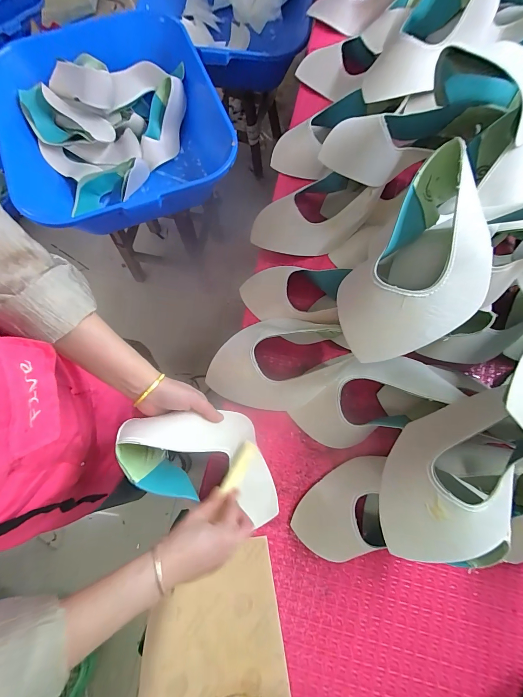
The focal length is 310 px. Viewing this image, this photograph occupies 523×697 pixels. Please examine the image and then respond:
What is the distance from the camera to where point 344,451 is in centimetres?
47.1

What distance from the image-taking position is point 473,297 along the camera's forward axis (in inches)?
13.52

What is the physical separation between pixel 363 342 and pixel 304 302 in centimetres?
18.6

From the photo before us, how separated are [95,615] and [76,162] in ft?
3.444

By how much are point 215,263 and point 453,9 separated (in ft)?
3.712

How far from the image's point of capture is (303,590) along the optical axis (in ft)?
1.410

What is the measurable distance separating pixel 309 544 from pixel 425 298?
358 mm

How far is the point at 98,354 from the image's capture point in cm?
35.2

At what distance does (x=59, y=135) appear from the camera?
2.799 feet

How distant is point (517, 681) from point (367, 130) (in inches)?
30.54

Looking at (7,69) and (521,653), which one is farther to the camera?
(7,69)

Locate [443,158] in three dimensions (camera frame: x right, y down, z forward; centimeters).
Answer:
(20.3, -21.2, 34.4)

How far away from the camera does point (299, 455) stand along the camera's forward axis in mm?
475

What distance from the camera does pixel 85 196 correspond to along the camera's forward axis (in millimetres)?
868

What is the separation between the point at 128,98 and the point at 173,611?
116.6 centimetres

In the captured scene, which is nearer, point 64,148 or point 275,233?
point 275,233

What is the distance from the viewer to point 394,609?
0.425m

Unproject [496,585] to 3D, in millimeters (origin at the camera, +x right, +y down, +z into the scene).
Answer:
(334, 337, 438)

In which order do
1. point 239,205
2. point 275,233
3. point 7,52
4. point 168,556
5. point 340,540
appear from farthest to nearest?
point 239,205 → point 7,52 → point 275,233 → point 340,540 → point 168,556

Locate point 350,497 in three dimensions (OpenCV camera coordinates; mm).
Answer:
(121, 202, 416)

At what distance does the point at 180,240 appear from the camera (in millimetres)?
1467

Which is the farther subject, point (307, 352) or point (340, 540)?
point (307, 352)

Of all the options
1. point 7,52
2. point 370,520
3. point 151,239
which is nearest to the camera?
point 370,520
